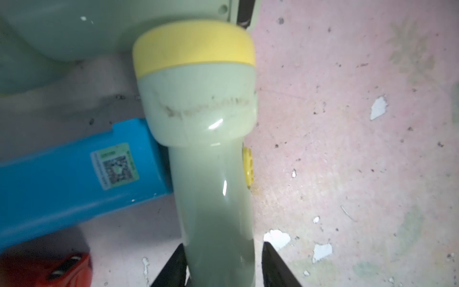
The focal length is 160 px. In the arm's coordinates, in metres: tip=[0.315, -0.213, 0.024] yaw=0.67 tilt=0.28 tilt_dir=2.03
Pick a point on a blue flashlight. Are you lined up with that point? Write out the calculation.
Blue flashlight: at (62, 179)
Spot straight below the gripper: (223, 230)
Offset right in the image ≈ -0.067 m
Offset up in the image ≈ 0.046 m
Image right, in the arm's axes = (cos(yaw), sin(yaw)) = (cos(0.67), sin(0.67)) = (0.784, 0.621)
Image up, in the arm's axes = (-sin(yaw), cos(yaw)) = (-0.621, 0.784)
Move = offset right × image right + offset up × image up = -0.067 × (0.784, 0.621) + 0.046 × (-0.621, 0.784) = (-0.081, -0.006) m
New position = tip + move = (0.315, -0.213) + (-0.081, -0.006) = (0.234, -0.219) m
Distance to move = √((-0.081)² + (-0.006)²) = 0.081 m
Lined up (within 0.02 m)? 0.081 ≥ 0.02, so no
